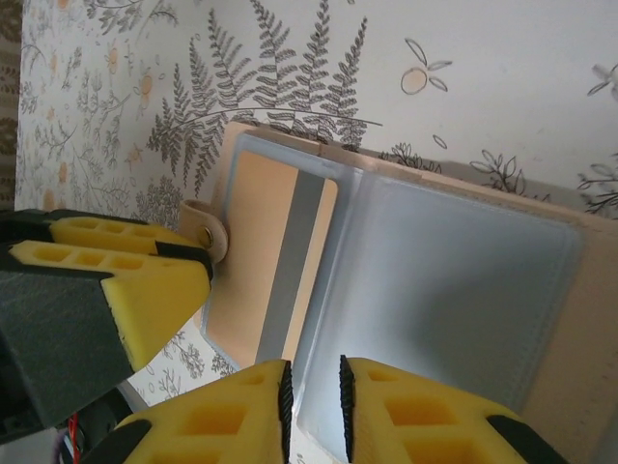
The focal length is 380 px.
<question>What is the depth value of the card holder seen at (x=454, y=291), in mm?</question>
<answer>102 millimeters</answer>
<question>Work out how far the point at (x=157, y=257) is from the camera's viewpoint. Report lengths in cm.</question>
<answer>14.0 centimeters</answer>
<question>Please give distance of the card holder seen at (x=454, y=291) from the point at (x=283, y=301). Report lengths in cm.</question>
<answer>6.4 centimeters</answer>
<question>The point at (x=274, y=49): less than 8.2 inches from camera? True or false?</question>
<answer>true</answer>
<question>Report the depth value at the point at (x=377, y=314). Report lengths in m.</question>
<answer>0.118 meters</answer>
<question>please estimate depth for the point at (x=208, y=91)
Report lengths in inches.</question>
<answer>7.4 inches</answer>
